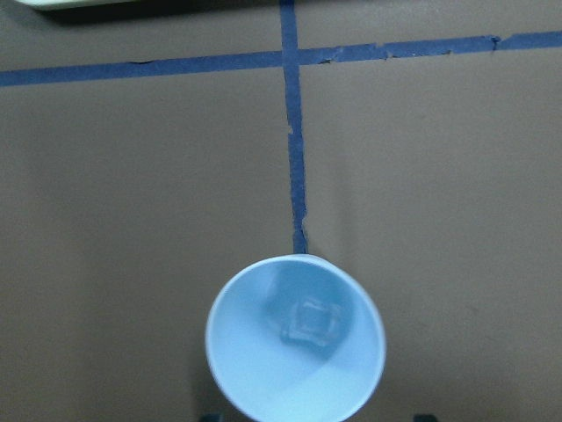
<question>Checking: how far is pixel (299, 403) from my camera right now?</question>
<answer>19.7 centimetres.</answer>
<question>Is pixel (295, 90) less than 10 centimetres out from the lens? Return a boolean.</question>
<answer>False</answer>
<question>How far away does pixel (347, 249) sit from the point where this was shot?</question>
<answer>25.6 centimetres.</answer>
<question>From the camera, how far is pixel (91, 58)?</question>
<answer>25.7 centimetres.</answer>
<question>How far does pixel (39, 234) lie from the point of view of this shot?</question>
<answer>26.3 centimetres.</answer>
